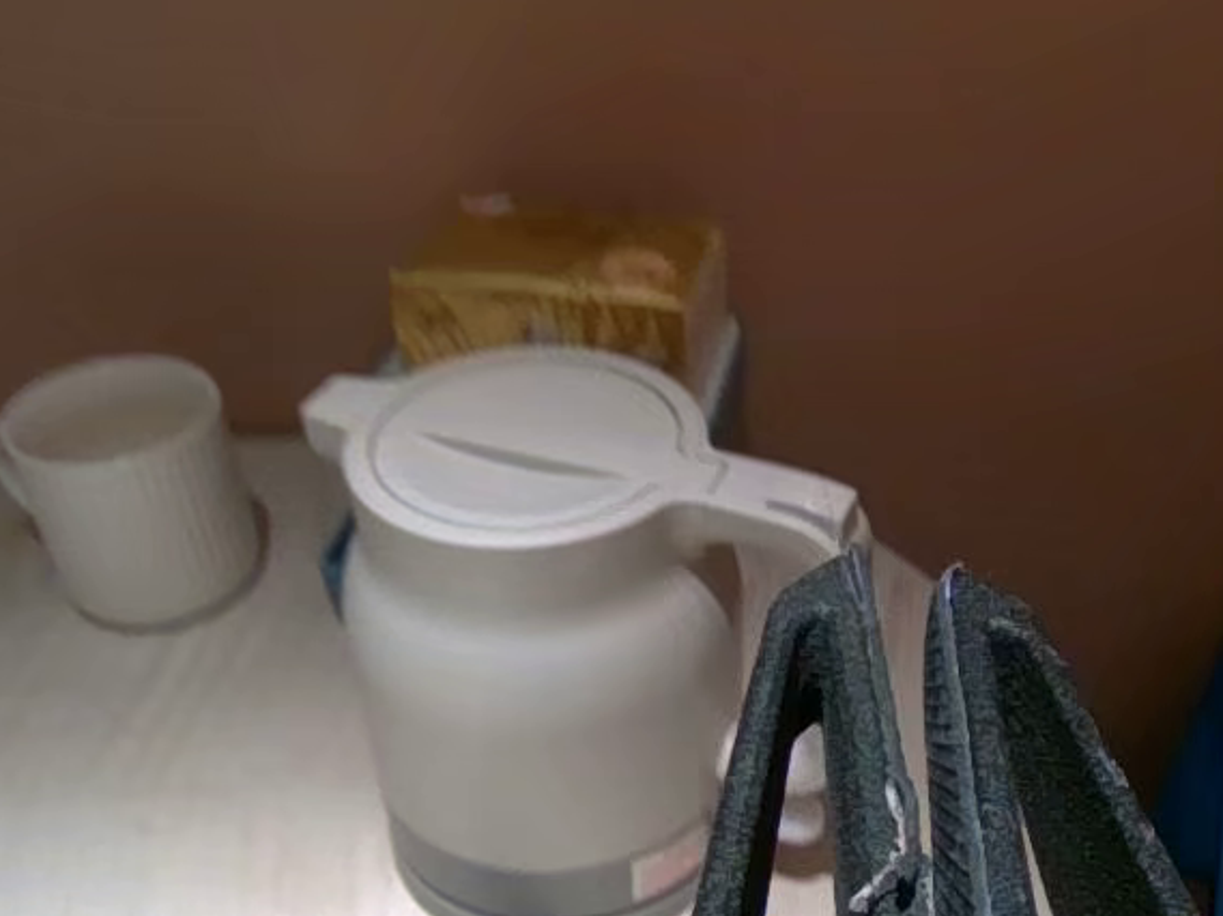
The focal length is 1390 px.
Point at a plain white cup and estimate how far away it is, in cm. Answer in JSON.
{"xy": [147, 480], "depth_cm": 60.3}
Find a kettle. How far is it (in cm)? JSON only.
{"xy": [549, 491], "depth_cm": 42.2}
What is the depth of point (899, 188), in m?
0.71
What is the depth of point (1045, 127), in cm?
68.9
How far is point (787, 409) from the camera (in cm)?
80.1
